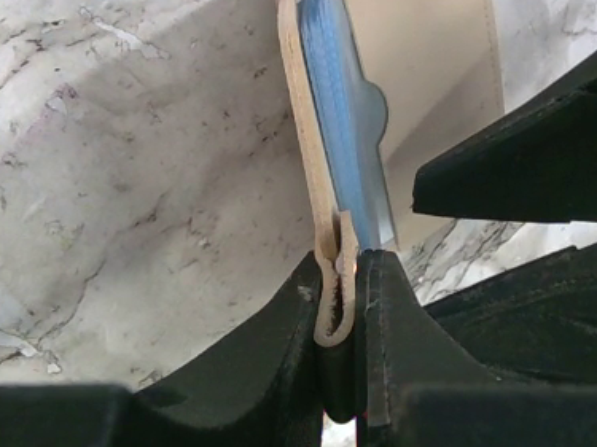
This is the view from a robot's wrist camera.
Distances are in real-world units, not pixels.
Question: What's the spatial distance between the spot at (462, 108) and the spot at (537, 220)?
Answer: 4.9 cm

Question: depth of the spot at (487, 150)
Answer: 18.8 cm

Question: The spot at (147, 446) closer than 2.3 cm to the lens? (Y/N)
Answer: N

